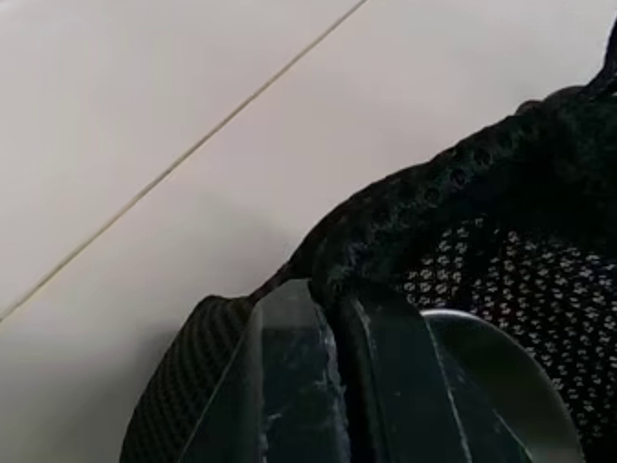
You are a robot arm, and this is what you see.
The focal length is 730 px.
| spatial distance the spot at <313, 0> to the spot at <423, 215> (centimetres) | 24 |
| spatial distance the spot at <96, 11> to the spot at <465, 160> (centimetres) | 22 |
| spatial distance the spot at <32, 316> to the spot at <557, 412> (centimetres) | 14 |
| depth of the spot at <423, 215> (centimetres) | 11 |
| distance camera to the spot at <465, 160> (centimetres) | 12 |
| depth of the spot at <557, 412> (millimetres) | 140 |
